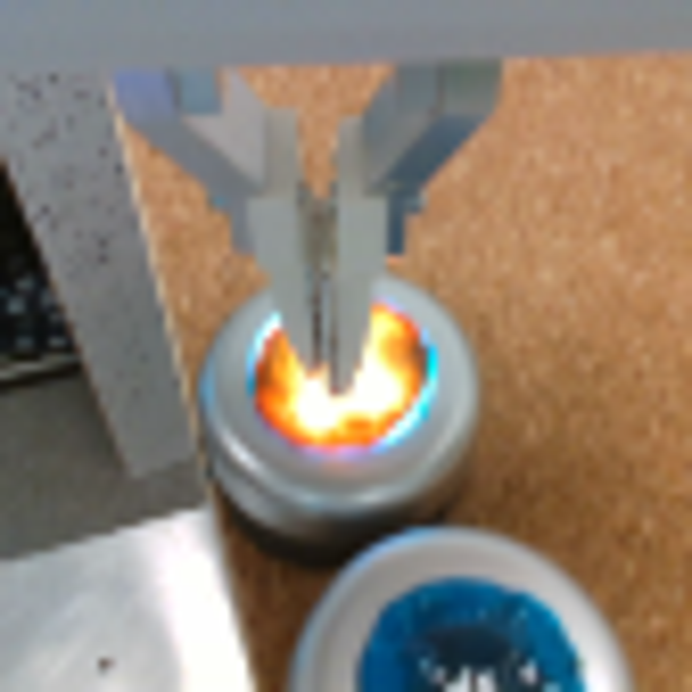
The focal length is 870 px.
Depth reading at the spot at column 564, row 234? A rough figure will do. Write numbers in words.

twenty-eight centimetres

How far would I have to move to get from the spot at column 12, row 251 to the spot at column 185, row 226 in a straight line? A rough figure will do. Write numbers in words.

one hundred forty-nine centimetres

From the camera's viewpoint, is the spot at column 317, row 185 closer in than the spot at column 564, row 366?

no

How far away does the spot at column 12, row 251 sit from the point where this was shot? A rough figure will do. Write numbers in words.

one hundred sixty-three centimetres

farther from camera: the spot at column 317, row 580 than the spot at column 177, row 605?

no

Tell me how far into the scene the spot at column 185, row 226 sits, measured from the camera. A rough figure will do. Write numbers in words.

twenty-eight centimetres

What distance separates the spot at column 177, row 605 from the spot at column 564, row 234? A rough figure will do. Write numbers in words.

forty-eight centimetres

Based on this photo, what's the distance between the spot at column 317, row 580 and the spot at column 564, row 366? A rough figure will do. Write numbers in words.

nine centimetres

